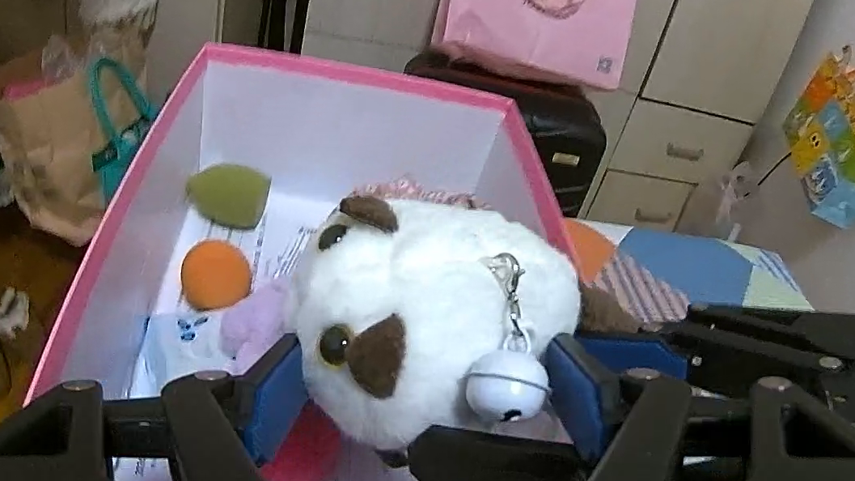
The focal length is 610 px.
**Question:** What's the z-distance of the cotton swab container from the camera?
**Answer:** I don't see the cotton swab container anywhere in the frame.

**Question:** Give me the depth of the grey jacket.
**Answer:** There isn't a grey jacket in this view.

**Question:** how wide would u say the white plush toy at (434, 304) is
**Answer:** 0.074 m.

**Question:** Find the orange ball. Give the pixel, then the depth in metres.
**Answer:** (213, 274), 0.305 m

**Question:** Locate the pink bag and estimate the distance from the camera (metres).
**Answer:** (539, 4), 0.935 m

